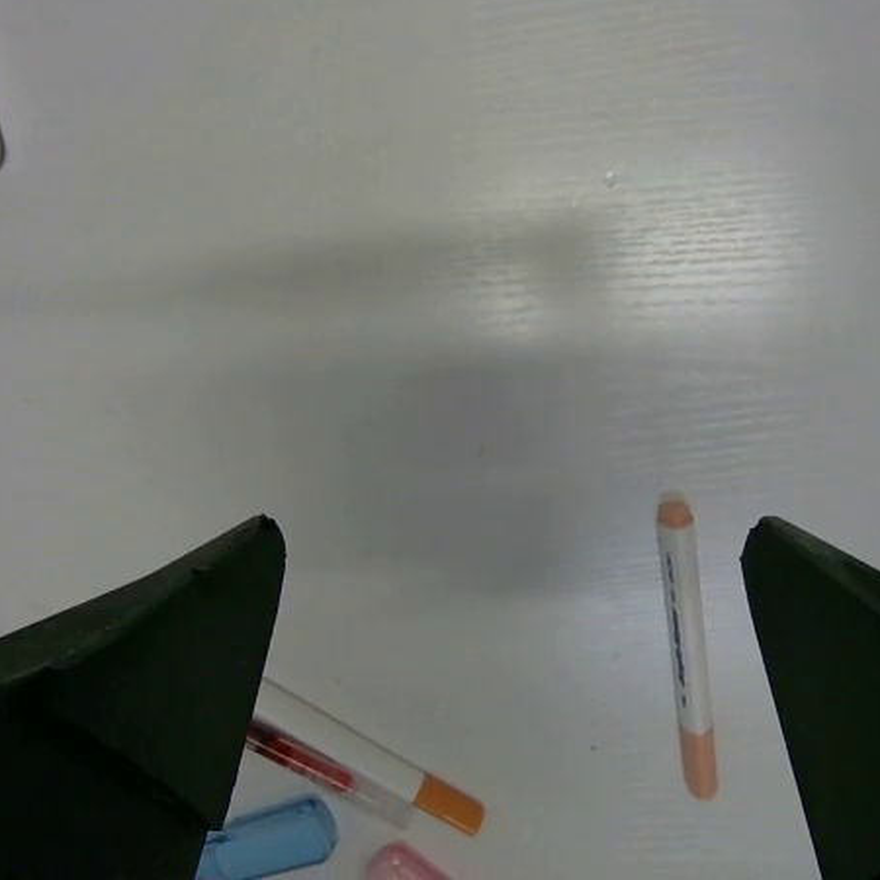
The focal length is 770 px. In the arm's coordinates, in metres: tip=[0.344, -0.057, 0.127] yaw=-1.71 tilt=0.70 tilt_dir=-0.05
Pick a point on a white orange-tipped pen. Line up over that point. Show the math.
White orange-tipped pen: pixel (675, 519)
Spot straight below the gripper: (544, 416)
Error right in the image: about 0.050 m
Error up in the image: about -0.039 m
Image right, in the arm's axes = (cos(yaw), sin(yaw)) = (cos(-1.71), sin(-1.71)) = (-0.139, -0.990)
Image up, in the arm's axes = (-sin(yaw), cos(yaw)) = (0.990, -0.139)
Move = error right * image right + error up * image up = 0.050 * (-0.139, -0.990) + (-0.039) * (0.990, -0.139) = (-0.046, -0.044) m
Target = tip + move = (0.344, -0.057) + (-0.046, -0.044) = (0.298, -0.101) m
Distance to move = sqrt((-0.046)^2 + (-0.044)^2) = 0.064 m
Lined up before the move (within 0.02 m)? 0.064 >= 0.02, so no
